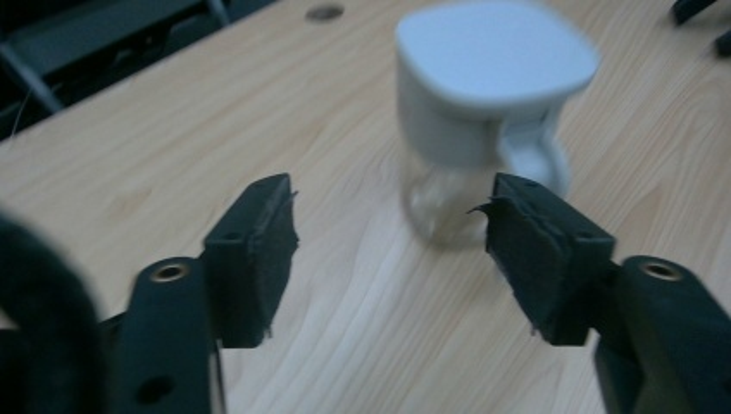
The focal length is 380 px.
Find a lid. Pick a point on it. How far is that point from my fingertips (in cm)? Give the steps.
Where the fingertips would meet: pixel (399, 213), depth: about 11.2 cm
Lid: pixel (495, 56), depth: about 16.4 cm
Forward = object depth - fingertip depth = 16.4 - 11.2 = 5.2 cm
Right of the fingertips: about 4.7 cm
Down from the fingertips: about -6.8 cm
Total distance = sqrt(forward^2 + right^2 + down^2) = sqrt(5.2^2 + 4.7^2 + (-6.8)^2) = 9.8 cm
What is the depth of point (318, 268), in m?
0.232
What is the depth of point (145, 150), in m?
0.325
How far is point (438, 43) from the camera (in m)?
0.175
